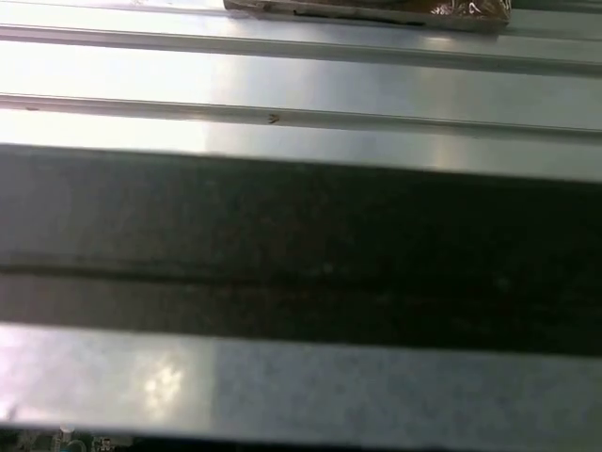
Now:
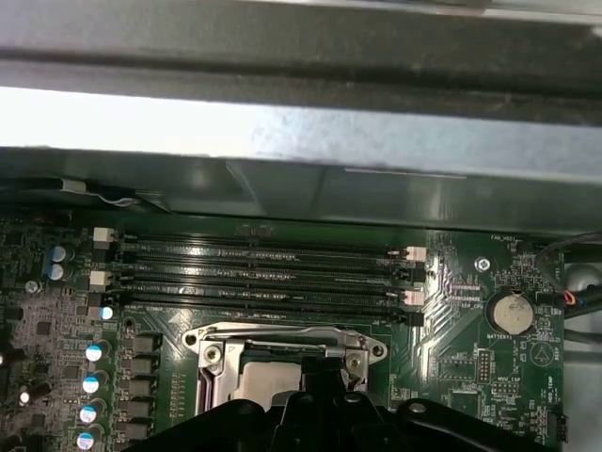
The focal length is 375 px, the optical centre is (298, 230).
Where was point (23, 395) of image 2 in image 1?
out of view
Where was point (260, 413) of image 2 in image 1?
on the gripper
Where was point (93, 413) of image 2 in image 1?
out of view
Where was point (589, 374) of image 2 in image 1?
out of view
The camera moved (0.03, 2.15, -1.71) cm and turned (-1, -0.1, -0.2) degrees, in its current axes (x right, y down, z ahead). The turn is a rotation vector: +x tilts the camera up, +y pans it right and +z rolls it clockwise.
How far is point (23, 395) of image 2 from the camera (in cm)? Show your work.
Same point in image 1: out of view, so can't triangulate
Depth by eye ≈ 17.2 cm
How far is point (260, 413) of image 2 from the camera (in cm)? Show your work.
Same point in image 1: it moves with the camera, so can't triangulate
Depth by eye ≈ 10.6 cm
